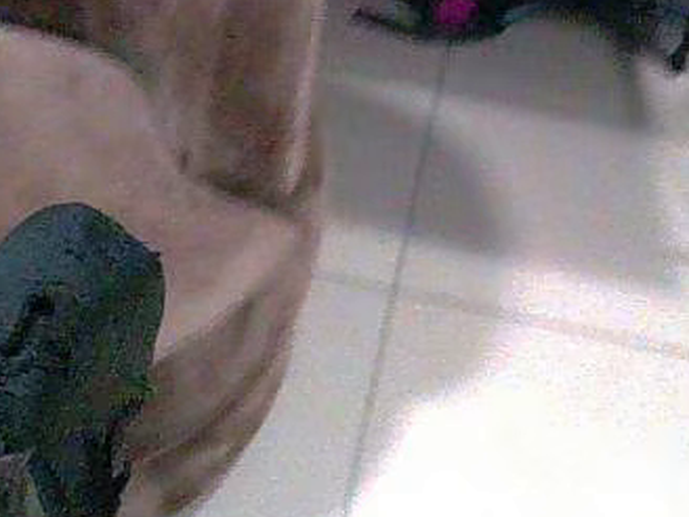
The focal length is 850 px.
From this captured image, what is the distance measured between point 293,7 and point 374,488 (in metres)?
0.57

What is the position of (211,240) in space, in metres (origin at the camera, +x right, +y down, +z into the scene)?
(-0.109, -0.015, 0.698)

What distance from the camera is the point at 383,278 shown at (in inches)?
47.85

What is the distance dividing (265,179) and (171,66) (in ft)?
0.43

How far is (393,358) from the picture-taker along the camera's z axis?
3.650 ft

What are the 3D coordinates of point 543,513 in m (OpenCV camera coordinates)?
(0.223, 0.285, 0.968)

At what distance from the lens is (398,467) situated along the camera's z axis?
3.265ft

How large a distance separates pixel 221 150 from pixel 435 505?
49.4 cm

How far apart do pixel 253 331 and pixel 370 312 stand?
0.47m

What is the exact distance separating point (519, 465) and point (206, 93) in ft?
1.94

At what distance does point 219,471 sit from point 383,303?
0.39m

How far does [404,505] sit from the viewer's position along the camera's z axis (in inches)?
37.88

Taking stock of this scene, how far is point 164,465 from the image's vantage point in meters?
0.75

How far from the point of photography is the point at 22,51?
2.812 ft

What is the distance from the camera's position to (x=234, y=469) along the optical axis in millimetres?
977

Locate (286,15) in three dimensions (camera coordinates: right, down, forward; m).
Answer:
(-0.043, -0.181, 0.621)

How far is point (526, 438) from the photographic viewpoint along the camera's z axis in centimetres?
103.6

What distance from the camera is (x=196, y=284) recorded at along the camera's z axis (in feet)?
2.19
